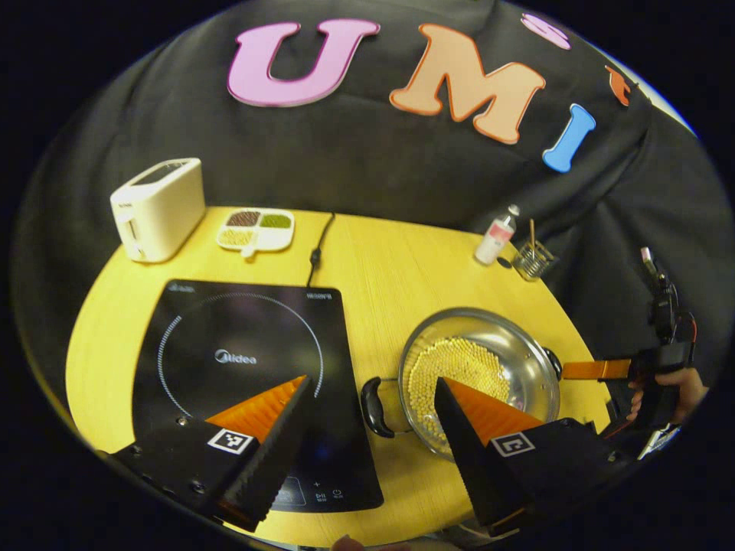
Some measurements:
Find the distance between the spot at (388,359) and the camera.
Approximately 0.343 m
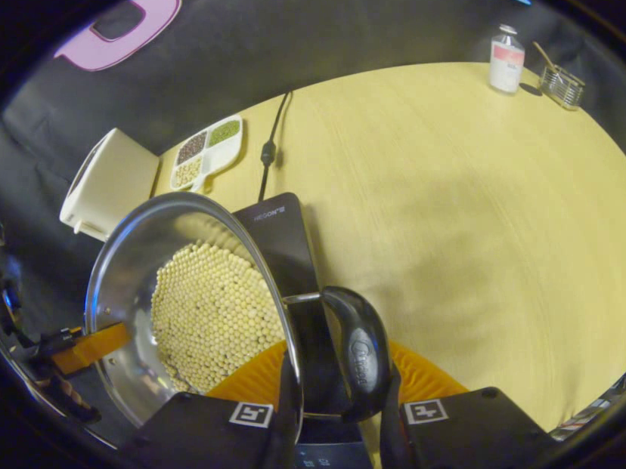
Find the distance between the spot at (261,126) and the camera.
Approximately 0.380 m
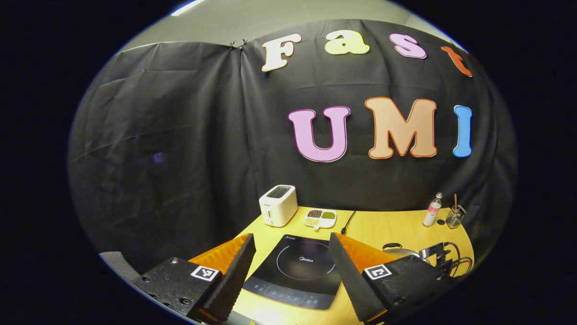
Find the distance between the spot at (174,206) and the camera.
Approximately 0.544 m
